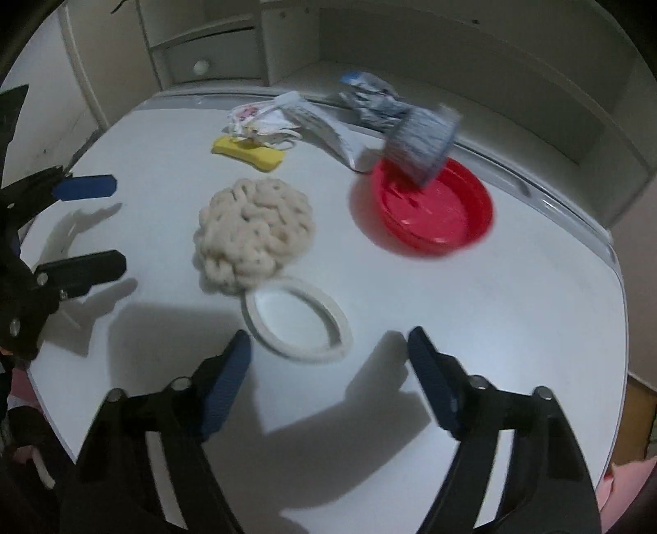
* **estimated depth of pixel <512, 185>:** 18.4 cm.
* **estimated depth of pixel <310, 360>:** 11.9 cm.
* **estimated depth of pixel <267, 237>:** 11.4 cm.
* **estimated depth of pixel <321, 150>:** 18.9 cm.
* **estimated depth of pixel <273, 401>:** 10.9 cm.
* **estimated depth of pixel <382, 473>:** 9.2 cm.
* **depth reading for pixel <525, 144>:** 22.7 cm.
